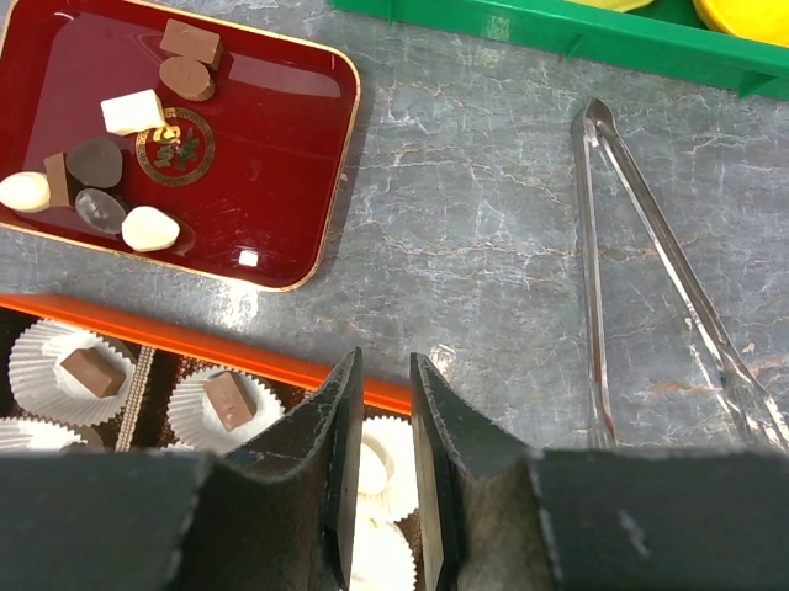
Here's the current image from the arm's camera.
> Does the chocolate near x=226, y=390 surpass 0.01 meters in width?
Yep
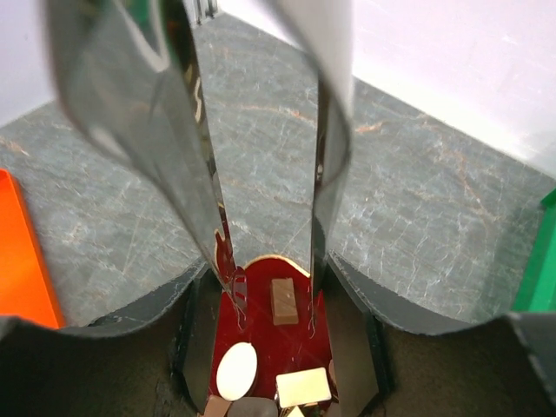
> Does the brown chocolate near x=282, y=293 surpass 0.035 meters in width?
Nope
